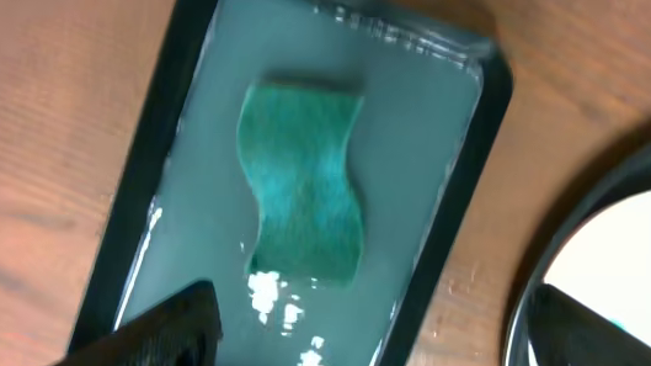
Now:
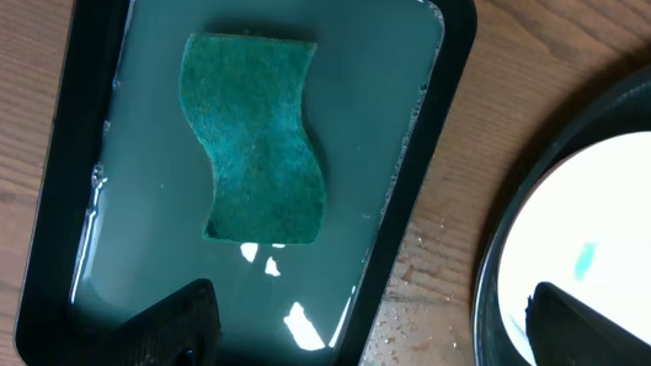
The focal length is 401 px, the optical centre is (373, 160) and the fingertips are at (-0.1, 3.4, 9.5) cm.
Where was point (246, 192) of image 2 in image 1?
[290, 233]
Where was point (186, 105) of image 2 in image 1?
[242, 149]
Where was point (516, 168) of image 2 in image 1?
[545, 222]
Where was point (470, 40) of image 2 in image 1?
[507, 98]
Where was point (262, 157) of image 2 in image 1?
[307, 199]
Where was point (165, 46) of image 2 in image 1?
[227, 93]
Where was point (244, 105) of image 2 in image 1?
[294, 151]
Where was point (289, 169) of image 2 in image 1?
[331, 212]
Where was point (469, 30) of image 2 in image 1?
[505, 90]
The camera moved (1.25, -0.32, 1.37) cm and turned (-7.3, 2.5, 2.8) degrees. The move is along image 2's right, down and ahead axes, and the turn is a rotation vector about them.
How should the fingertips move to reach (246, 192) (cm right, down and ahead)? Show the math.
Same point in image 1: (290, 233)
Lens distortion: small
With the camera's turn undone = (290, 233) rotated by (7.3, -2.5, -2.8) degrees = (275, 186)
Shift in x = 275 - 246 = 29 px
Pixels from centre = 275 - 373 = -98 px
Depth = (focal length × move right - pixels from centre × move ahead) / shift = (401 × 1.25 - (-98) × 1.37) / 29 = (501.25 - (-134.26)) / 29 = 635.51 / 29 = 21.9 cm
Right of the camera = (x - centre x) × depth / focal length = (246 - 373) × 21.9 / 401 = -6.9 cm
Down from the camera = (y - centre y) × depth / focal length = (192 - 160) × 21.9 / 401 = 1.7 cm
Offset = (right, down, depth) - fingertips = (-6.9, 1.7, 21.9) - (-0.1, 3.4, 9.5) = (-6.8, -1.7, 12.4) cm
Would the fingertips close on that exact spot? no
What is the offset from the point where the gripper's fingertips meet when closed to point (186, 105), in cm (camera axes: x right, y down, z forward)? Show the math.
Same point in image 1: (242, 149)
Lens distortion: small
With the camera's turn undone = (242, 149) rotated by (7.3, -2.5, -2.8) degrees = (219, 104)
Shift in x = 219 - 186 = 33 px
Pixels from centre = 219 - 373 = -154 px
Depth = (focal length × move right - pixels from centre × move ahead) / shift = (401 × 1.25 - (-154) × 1.37) / 33 = (501.25 - (-210.98)) / 33 = 712.23 / 33 = 21.6 cm
Right of the camera = (x - centre x) × depth / focal length = (186 - 373) × 21.6 / 401 = -10.1 cm
Down from the camera = (y - centre y) × depth / focal length = (105 - 160) × 21.6 / 401 = -3.0 cm
Offset = (right, down, depth) - fingertips = (-10.1, -3.0, 21.6) - (-0.1, 3.4, 9.5) = (-10.0, -6.4, 12.1) cm
Would the fingertips close on that exact spot? no
